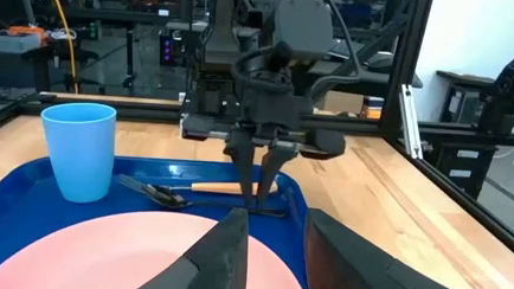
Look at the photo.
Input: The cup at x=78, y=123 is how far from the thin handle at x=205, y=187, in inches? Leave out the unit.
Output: 6.9
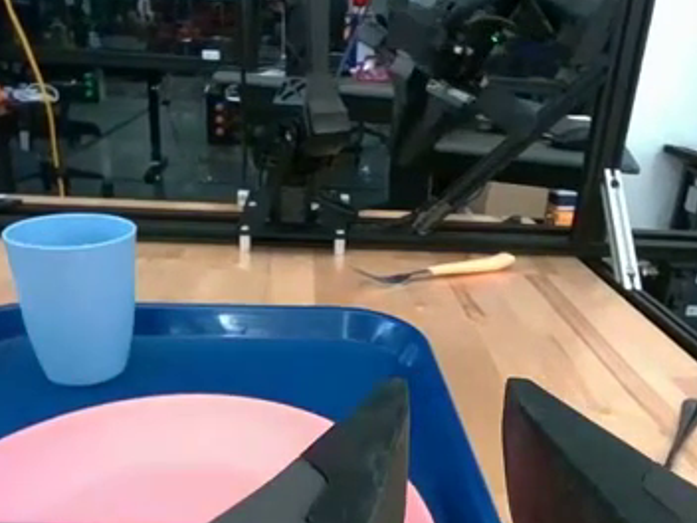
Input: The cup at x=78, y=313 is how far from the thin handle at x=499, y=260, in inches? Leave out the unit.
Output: 18.5
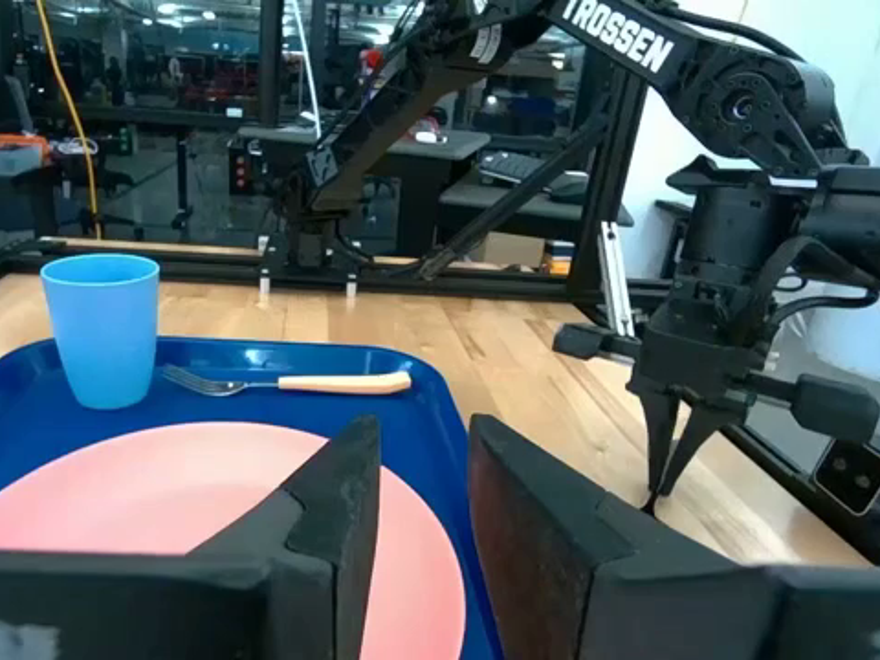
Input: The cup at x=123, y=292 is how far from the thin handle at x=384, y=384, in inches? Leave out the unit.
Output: 8.5
